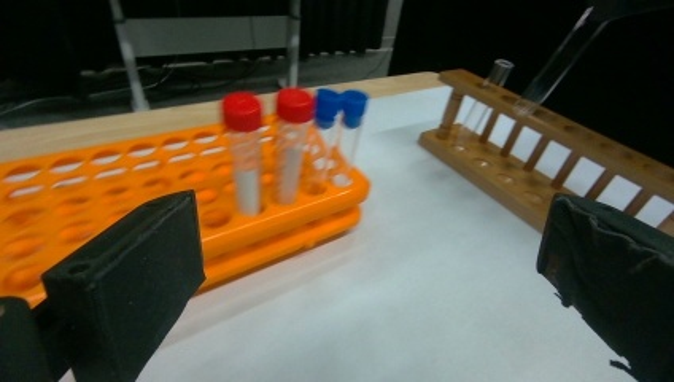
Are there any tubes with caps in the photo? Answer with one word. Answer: Yes
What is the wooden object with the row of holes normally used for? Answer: Holding test tubes upright
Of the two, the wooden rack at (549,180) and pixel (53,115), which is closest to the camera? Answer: Pretty sure it's the wooden rack at (549,180).
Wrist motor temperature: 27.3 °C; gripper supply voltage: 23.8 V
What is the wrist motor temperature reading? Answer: 27.3 °C
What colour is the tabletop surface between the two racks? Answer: The surface between the two racks is white.
